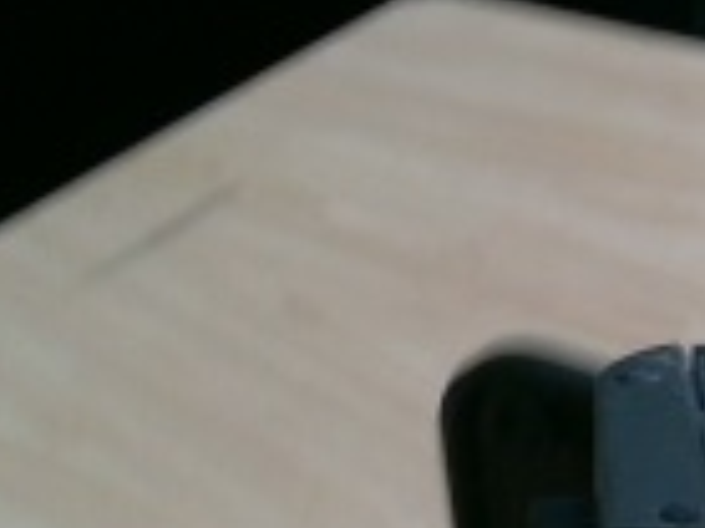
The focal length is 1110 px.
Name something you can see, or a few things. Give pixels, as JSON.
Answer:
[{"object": "lid", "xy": [504, 439]}]

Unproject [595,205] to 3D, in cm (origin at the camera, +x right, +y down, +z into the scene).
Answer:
(9.8, -2.4, 44.0)

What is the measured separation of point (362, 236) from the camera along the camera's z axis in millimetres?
463

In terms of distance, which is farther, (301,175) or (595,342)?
(301,175)

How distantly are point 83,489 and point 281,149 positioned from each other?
212 mm

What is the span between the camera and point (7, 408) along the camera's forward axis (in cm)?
42.3

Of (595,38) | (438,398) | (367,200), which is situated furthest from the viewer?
(595,38)

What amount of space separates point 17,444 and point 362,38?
30.9 centimetres

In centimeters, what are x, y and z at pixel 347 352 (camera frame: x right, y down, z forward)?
(-0.1, 3.2, 40.1)

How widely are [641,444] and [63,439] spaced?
0.334 metres

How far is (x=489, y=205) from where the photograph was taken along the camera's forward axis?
1.504 feet

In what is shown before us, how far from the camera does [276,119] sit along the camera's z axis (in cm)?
56.5

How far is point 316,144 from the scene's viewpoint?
0.534 meters

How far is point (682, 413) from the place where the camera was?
0.332ft

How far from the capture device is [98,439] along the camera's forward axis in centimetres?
39.6

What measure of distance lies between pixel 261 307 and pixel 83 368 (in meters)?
0.066

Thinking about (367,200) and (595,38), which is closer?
(367,200)

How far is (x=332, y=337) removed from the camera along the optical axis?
411mm
